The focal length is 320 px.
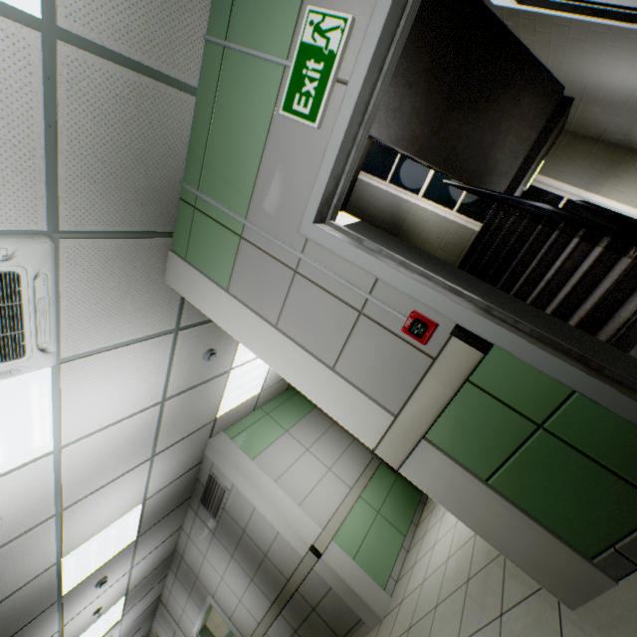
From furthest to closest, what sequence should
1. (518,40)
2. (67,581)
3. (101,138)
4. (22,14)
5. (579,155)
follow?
(579,155) > (67,581) > (518,40) > (101,138) > (22,14)

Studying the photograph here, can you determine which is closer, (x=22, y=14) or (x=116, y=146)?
(x=22, y=14)

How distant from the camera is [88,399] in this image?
9.07 ft

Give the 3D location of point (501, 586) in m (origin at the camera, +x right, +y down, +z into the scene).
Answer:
(1.23, 1.81, 2.15)

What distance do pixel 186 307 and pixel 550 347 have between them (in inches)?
113

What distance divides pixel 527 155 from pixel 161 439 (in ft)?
21.6

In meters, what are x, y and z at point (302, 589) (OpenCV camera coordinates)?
(-0.24, 3.95, 4.63)

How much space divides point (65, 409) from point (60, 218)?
1.64 m

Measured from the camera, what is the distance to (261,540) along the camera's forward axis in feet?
16.1

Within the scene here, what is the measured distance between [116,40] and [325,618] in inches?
254

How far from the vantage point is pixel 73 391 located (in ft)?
8.53

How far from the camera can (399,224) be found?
7688 mm

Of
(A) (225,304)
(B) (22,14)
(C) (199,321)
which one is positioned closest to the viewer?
(B) (22,14)

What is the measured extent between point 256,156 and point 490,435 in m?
2.05

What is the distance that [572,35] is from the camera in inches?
126

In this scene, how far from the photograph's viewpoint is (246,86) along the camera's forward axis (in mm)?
1899

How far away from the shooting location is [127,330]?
271 centimetres

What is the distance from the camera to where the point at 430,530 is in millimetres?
4340

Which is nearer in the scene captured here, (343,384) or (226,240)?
(343,384)

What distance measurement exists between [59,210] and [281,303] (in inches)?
55.0

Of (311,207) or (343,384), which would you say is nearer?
(311,207)

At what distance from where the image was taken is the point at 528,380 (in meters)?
1.44

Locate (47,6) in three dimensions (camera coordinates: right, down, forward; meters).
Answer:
(-1.21, -1.40, 1.43)
